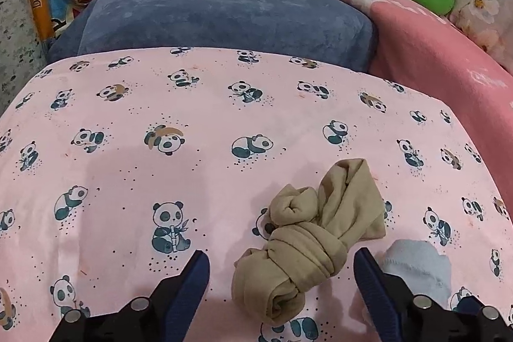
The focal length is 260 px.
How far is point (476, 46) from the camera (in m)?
0.679
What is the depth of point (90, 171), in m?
0.157
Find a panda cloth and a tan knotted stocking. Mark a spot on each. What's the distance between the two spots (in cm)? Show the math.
Panda cloth: pixel (122, 180), depth ~ 15.9 cm
Tan knotted stocking: pixel (308, 242), depth ~ 11.7 cm
Offset in the image plane ~ 13.0 cm
Depth offset = 15.9 - 11.7 = 4.2 cm
Distance = sqrt(offset in the image plane**2 + depth offset**2) = sqrt(13.0**2 + 4.2**2) = 13.7 cm
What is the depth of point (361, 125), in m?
0.243
